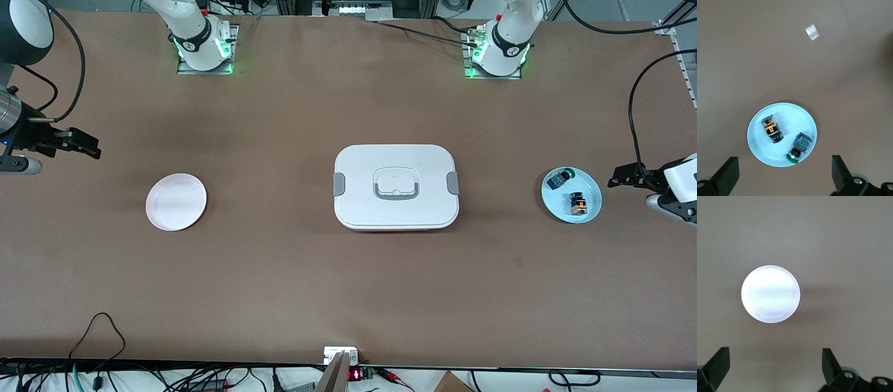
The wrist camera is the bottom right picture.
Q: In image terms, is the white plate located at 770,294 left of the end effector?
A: Yes
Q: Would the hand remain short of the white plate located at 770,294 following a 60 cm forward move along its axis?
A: No
